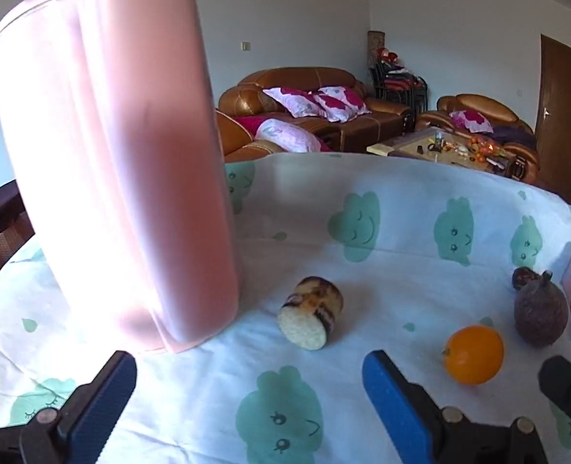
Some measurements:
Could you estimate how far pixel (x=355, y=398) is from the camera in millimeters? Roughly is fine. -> 138
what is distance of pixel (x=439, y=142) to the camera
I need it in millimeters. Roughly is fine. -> 1697
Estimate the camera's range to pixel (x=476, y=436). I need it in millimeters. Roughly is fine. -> 52
